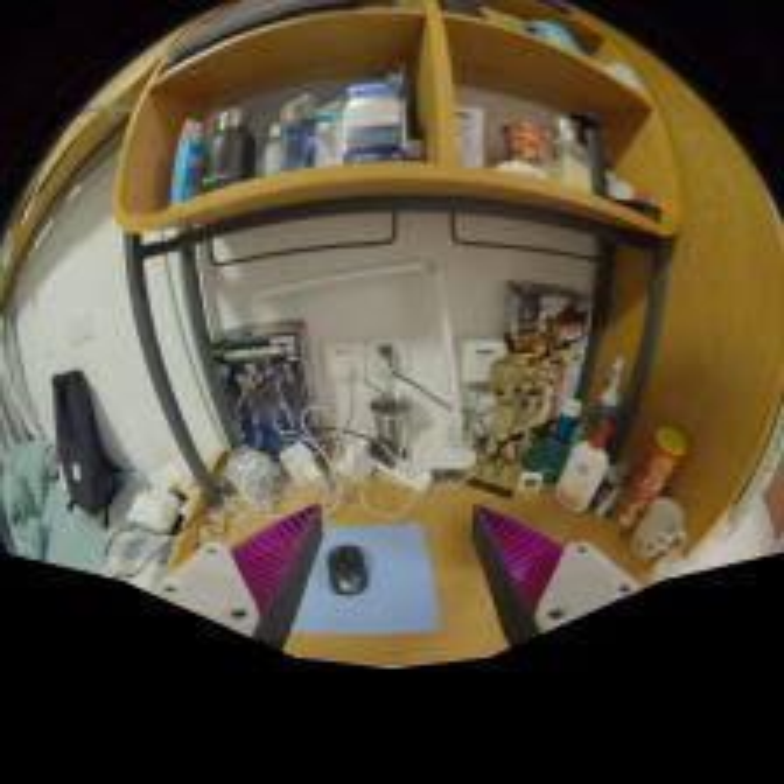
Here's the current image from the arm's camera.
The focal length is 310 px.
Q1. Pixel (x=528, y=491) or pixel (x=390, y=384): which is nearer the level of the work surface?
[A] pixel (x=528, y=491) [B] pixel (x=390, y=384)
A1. A

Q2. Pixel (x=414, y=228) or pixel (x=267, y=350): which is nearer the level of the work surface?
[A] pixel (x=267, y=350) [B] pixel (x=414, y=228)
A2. A

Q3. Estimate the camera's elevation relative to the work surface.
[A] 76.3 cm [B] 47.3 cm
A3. B

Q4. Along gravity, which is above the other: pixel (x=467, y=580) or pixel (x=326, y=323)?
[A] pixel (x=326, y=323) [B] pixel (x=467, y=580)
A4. A

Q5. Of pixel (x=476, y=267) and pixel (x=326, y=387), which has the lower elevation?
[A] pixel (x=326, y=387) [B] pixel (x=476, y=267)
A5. A

